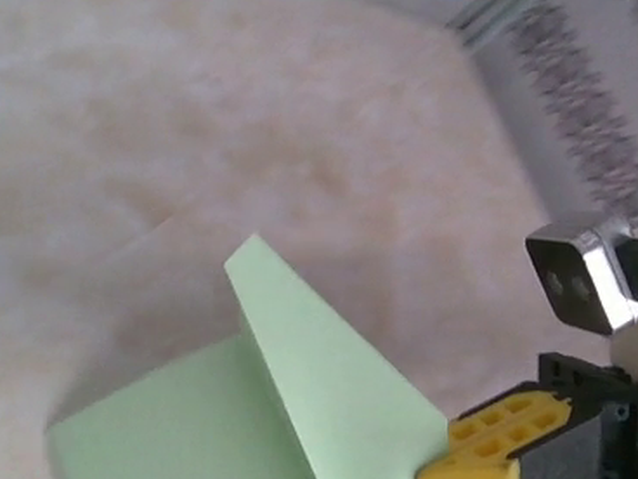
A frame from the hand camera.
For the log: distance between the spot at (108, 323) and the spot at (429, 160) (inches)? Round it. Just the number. 15
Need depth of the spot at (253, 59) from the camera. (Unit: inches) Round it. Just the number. 21
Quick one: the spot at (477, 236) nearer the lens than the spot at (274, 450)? no
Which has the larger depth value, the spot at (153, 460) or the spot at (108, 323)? spot at (108, 323)
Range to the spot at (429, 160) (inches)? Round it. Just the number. 25
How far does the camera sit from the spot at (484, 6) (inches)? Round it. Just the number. 33
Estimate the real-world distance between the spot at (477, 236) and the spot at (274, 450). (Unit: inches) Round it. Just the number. 17
